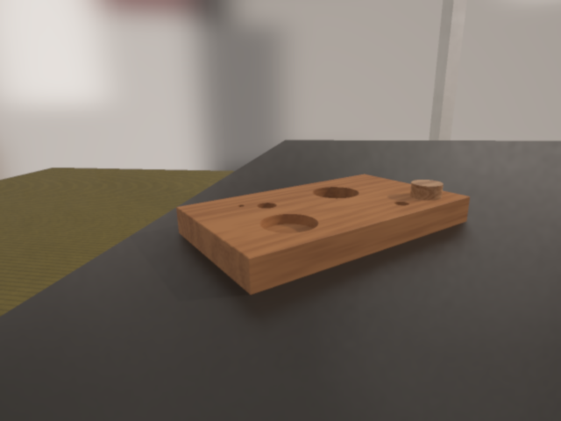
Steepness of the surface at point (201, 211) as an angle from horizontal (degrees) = 0
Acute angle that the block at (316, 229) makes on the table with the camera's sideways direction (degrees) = 34
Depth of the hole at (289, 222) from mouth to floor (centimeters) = 0.8
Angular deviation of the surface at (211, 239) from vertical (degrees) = 1
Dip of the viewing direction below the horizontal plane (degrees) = 17
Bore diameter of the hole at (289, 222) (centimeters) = 4.1
